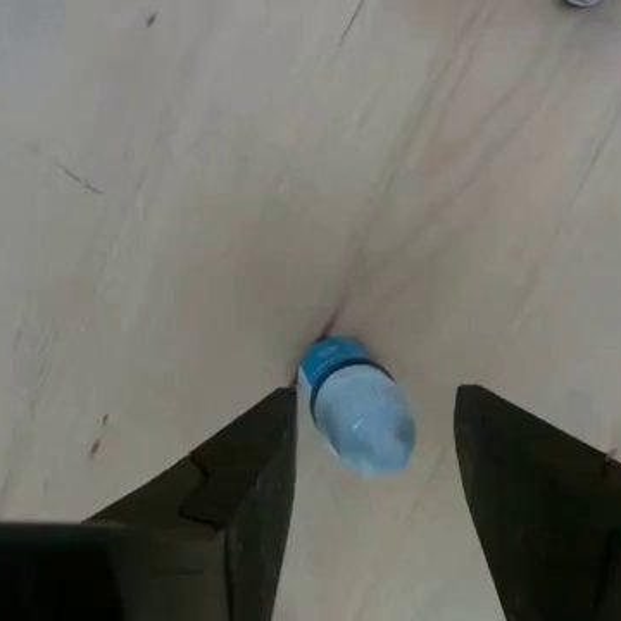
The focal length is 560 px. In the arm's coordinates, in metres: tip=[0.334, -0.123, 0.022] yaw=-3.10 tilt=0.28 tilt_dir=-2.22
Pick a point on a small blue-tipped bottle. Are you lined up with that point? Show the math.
Small blue-tipped bottle: at (351, 390)
Spot straight below the gripper: (370, 414)
Offset right in the picture ≈ -0.006 m
Offset up in the picture ≈ 0.007 m
Picture right, in the arm's axes = (cos(yaw), sin(yaw)) = (cos(-3.10), sin(-3.10)) = (-0.999, -0.042)
Picture up, in the arm's axes = (-sin(yaw), cos(yaw)) = (0.042, -0.999)
Move = offset right × picture right + offset up × picture up = -0.006 × (-0.999, -0.042) + 0.007 × (0.042, -0.999) = (0.006, -0.007) m
Target = tip + move = (0.334, -0.123) + (0.006, -0.007) = (0.340, -0.130) m
Distance to move = √(0.006² + (-0.007)²) = 0.009 m
Lined up (within 0.02 m)? 0.009 < 0.02, so yes
